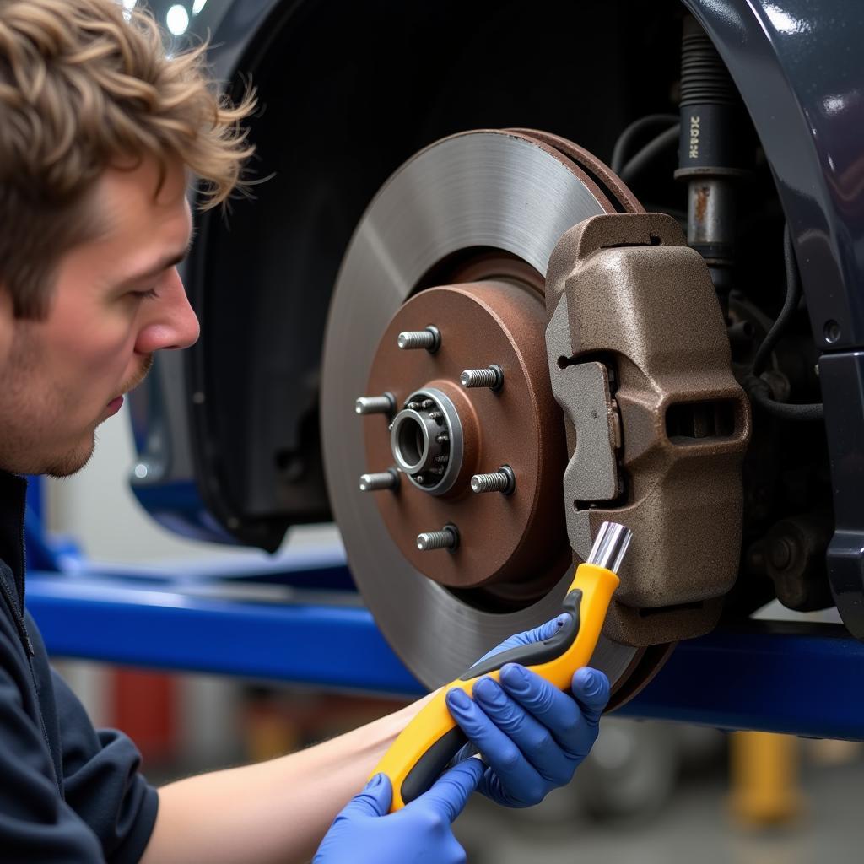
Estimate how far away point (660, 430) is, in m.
0.76
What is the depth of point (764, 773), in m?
3.25
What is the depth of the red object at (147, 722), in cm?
361.9
